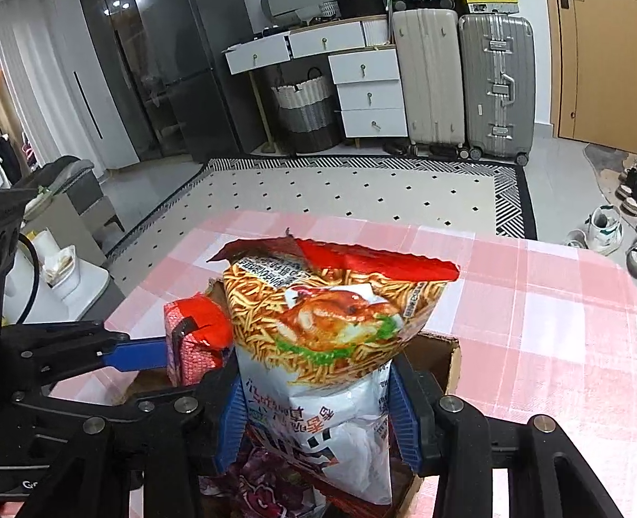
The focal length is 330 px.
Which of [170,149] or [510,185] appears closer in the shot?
[510,185]

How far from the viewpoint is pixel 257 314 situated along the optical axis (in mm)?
96

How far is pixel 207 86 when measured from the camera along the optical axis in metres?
1.943

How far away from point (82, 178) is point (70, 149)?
1.816m

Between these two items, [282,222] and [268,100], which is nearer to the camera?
[282,222]

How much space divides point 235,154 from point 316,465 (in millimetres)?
2434

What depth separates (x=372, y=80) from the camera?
1.638m

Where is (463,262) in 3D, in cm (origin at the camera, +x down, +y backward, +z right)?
(0.4, -39.9, 19.3)

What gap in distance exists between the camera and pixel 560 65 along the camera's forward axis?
1.374 meters

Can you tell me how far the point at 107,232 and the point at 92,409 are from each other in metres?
2.280

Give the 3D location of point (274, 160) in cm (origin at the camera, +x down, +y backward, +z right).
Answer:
(-68.1, -216.5, -30.3)

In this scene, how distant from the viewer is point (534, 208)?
1.249 m

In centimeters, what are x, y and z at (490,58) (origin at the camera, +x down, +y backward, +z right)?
(-102.2, -124.0, 87.4)

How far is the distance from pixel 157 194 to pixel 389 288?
2598 mm

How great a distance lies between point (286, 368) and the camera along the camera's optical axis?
86 millimetres

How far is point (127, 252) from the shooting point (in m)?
1.729

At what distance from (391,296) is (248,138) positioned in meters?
2.406

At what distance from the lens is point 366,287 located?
93mm

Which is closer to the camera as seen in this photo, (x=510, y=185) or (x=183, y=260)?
(x=183, y=260)

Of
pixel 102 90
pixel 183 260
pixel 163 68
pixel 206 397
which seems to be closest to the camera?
pixel 206 397

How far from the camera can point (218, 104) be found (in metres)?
2.021

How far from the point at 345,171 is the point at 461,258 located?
151.3 centimetres

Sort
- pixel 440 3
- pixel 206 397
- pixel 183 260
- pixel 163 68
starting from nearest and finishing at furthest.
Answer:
pixel 206 397 → pixel 183 260 → pixel 440 3 → pixel 163 68
